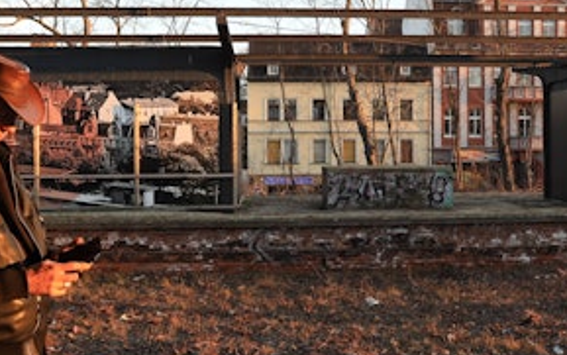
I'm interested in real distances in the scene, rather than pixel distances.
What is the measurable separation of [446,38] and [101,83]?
641 cm

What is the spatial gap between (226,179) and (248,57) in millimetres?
2391

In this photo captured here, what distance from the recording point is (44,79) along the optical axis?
1573cm

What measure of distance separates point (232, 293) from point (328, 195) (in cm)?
515

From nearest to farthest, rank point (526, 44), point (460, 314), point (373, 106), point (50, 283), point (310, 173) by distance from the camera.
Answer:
point (50, 283)
point (460, 314)
point (526, 44)
point (373, 106)
point (310, 173)

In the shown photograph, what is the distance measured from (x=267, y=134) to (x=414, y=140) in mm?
9532

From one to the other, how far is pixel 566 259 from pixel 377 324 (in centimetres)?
509

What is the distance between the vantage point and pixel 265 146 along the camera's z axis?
2122 inches

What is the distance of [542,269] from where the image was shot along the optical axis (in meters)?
12.7

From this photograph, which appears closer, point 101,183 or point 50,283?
point 50,283

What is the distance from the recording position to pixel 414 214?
1346 centimetres

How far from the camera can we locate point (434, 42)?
14.4 metres

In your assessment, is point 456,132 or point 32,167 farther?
point 456,132

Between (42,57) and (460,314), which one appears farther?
(42,57)

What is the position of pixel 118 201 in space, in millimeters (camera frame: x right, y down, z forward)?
(-3029, 439, 15846)

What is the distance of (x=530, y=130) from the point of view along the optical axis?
56.0 metres

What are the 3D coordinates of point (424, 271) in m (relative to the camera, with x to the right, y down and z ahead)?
(2.24, 1.49, 12.93)

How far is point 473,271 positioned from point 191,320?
500 cm

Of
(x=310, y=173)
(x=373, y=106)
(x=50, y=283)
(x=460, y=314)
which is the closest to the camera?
(x=50, y=283)

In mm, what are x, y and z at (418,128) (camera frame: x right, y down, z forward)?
(8829, -3194, 53323)

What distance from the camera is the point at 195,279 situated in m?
12.7

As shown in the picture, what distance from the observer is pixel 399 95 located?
167 feet

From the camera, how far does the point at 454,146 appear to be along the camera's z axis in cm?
5513
